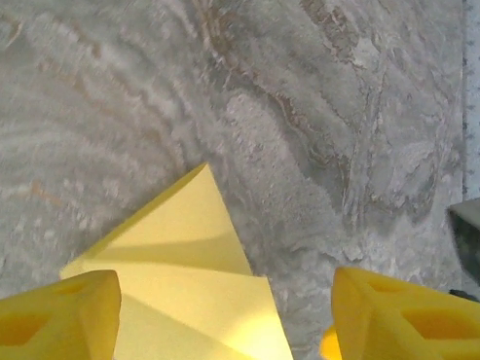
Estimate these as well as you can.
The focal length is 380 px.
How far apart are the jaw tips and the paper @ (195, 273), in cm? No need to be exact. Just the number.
12
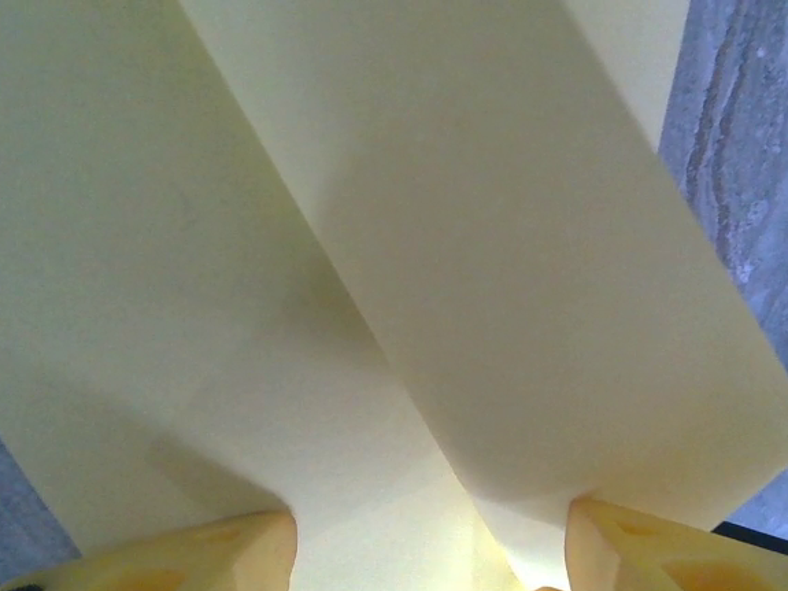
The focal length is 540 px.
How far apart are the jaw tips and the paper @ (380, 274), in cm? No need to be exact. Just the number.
5
